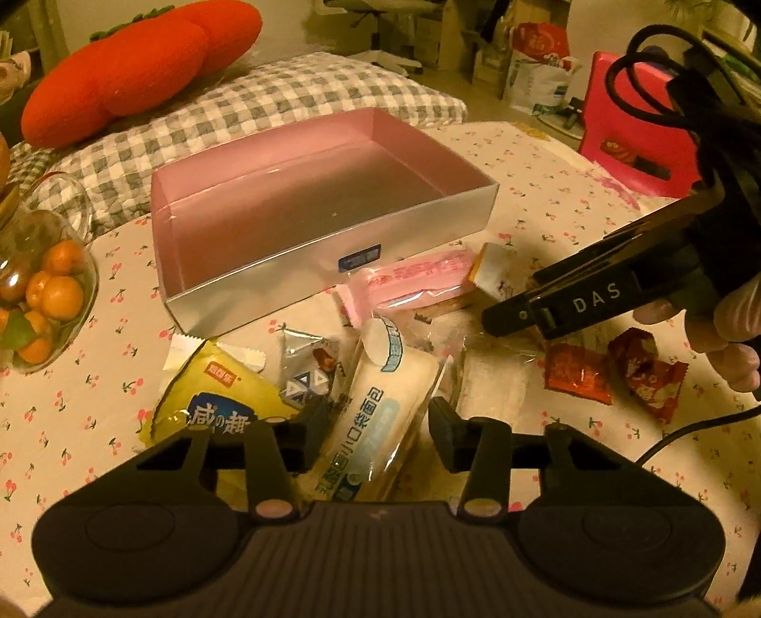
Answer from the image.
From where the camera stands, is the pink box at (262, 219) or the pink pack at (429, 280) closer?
It looks like the pink pack is nearer.
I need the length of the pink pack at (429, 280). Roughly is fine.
Maybe 8 cm.
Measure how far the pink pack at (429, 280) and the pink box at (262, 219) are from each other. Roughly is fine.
Around 16 cm.
